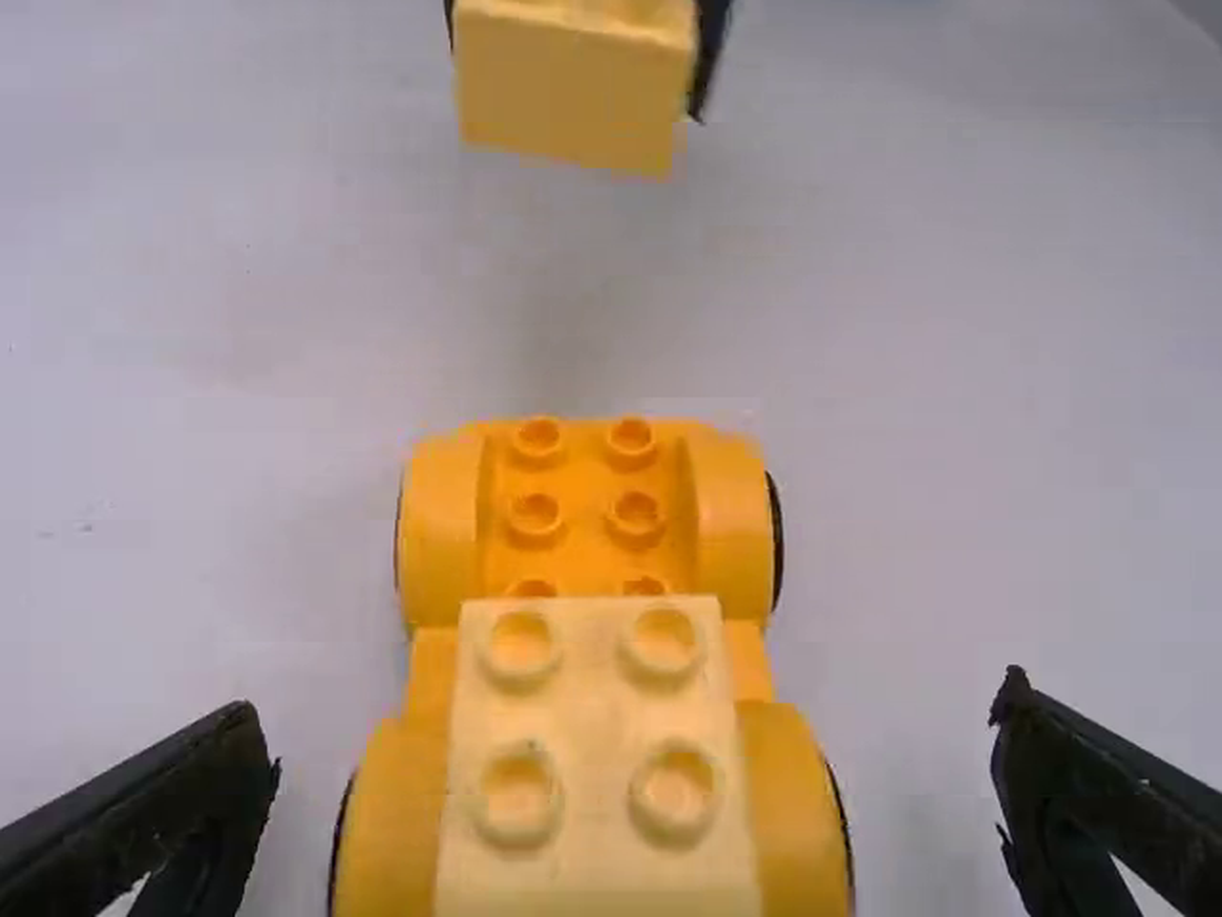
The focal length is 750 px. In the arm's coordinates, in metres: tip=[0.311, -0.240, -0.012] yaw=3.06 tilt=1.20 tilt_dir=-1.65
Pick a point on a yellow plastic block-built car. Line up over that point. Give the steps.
Yellow plastic block-built car: pixel (592, 755)
Going straight down, the gripper lands at: (631, 736)
Gap right in the picture ≈ -0.004 m
Gap up in the picture ≈ -0.007 m
Picture right, in the arm's axes = (cos(yaw), sin(yaw)) = (cos(3.06), sin(3.06)) = (-0.997, 0.082)
Picture up, in the arm's axes = (-sin(yaw), cos(yaw)) = (-0.082, -0.997)
Move = gap right × picture right + gap up × picture up = -0.004 × (-0.997, 0.082) + (-0.007) × (-0.082, -0.997) = (0.005, 0.007) m
Target = tip + move = (0.311, -0.240) + (0.005, 0.007) = (0.316, -0.233) m
Distance to move = √(0.005² + 0.007²) = 0.009 m
Already lined up (within 0.02 m)? 0.009 < 0.02, so yes
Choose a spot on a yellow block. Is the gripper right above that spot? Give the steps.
Yellow block: pixel (579, 81)
Going straight down, the gripper lands at: (631, 736)
Gap right in the picture ≈ -0.006 m
Gap up in the picture ≈ 0.071 m
Picture right, in the arm's axes = (cos(yaw), sin(yaw)) = (cos(3.06), sin(3.06)) = (-0.997, 0.082)
Picture up, in the arm's axes = (-sin(yaw), cos(yaw)) = (-0.082, -0.997)
Move = gap right × picture right + gap up × picture up = -0.006 × (-0.997, 0.082) + 0.071 × (-0.082, -0.997) = (0.000, -0.071) m
Target = tip + move = (0.311, -0.240) + (0.000, -0.071) = (0.311, -0.311) m
Distance to move = √(0.000² + (-0.071)²) = 0.071 m
Lined up (within 0.02 m)? 0.071 ≥ 0.02, so no
